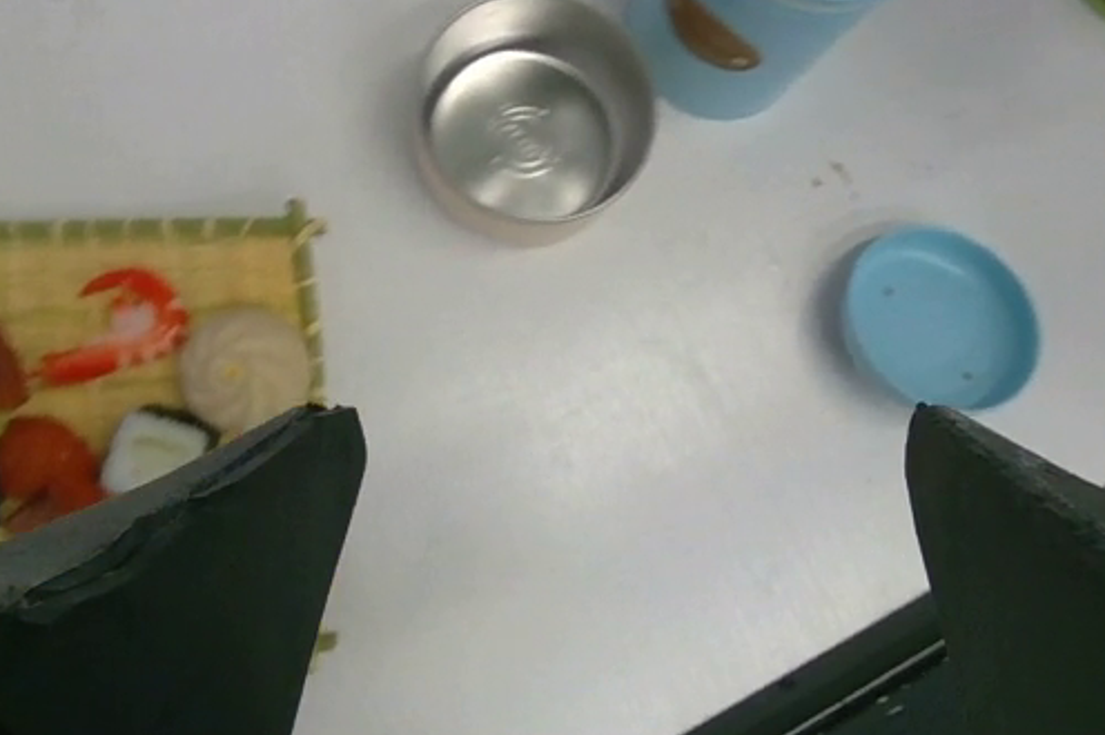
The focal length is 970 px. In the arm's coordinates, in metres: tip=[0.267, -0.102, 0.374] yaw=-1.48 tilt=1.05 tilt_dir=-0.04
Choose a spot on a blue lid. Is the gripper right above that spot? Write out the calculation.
Blue lid: pixel (941, 317)
Where the gripper would land: (476, 455)
Gap right in the picture ≈ 0.258 m
Gap up in the picture ≈ 0.078 m
Picture right, in the arm's axes = (cos(yaw), sin(yaw)) = (cos(-1.48), sin(-1.48)) = (0.091, -0.996)
Picture up, in the arm's axes = (-sin(yaw), cos(yaw)) = (0.996, 0.091)
Move = gap right · picture right + gap up · picture up = 0.258 · (0.091, -0.996) + 0.078 · (0.996, 0.091) = (0.101, -0.250) m
Goal = tip + move = (0.267, -0.102) + (0.101, -0.250) = (0.368, -0.352) m
Length of the move = √(0.101² + (-0.250)²) = 0.270 m
Lined up (within 0.02 m)? 0.270 ≥ 0.02, so no
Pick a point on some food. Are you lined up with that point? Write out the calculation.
Food: pixel (47, 459)
Where the gripper would land: (476, 455)
Gap right in the picture ≈ -0.192 m
Gap up in the picture ≈ -0.004 m
Picture right, in the arm's axes = (cos(yaw), sin(yaw)) = (cos(-1.48), sin(-1.48)) = (0.091, -0.996)
Picture up, in the arm's axes = (-sin(yaw), cos(yaw)) = (0.996, 0.091)
Move = gap right · picture right + gap up · picture up = -0.192 · (0.091, -0.996) + (-0.004) · (0.996, 0.091) = (-0.021, 0.191) m
Goal = tip + move = (0.267, -0.102) + (-0.021, 0.191) = (0.246, 0.089) m
Length of the move = √((-0.021)² + 0.191²) = 0.192 m
Lined up (within 0.02 m)? 0.192 ≥ 0.02, so no
